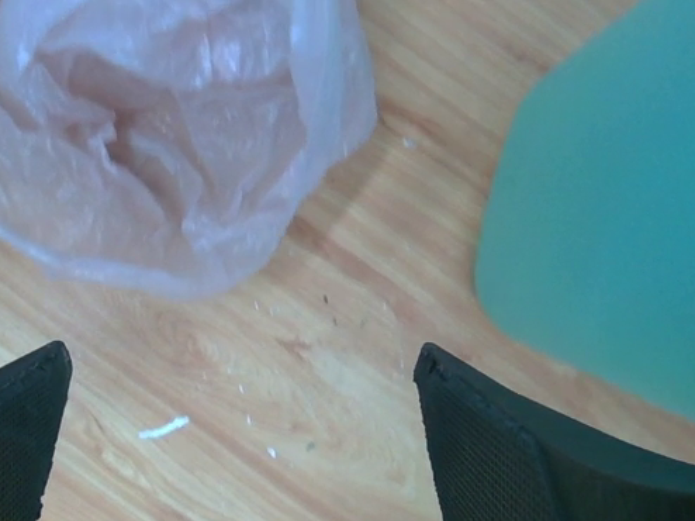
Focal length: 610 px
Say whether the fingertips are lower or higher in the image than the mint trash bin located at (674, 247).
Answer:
lower
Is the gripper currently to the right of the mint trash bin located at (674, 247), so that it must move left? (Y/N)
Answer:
N
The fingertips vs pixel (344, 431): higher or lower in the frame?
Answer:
higher
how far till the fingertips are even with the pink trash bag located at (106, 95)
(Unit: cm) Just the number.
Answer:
21.2
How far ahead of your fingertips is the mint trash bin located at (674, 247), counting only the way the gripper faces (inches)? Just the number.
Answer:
1.8
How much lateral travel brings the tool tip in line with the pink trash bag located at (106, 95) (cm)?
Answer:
8.3 to the left
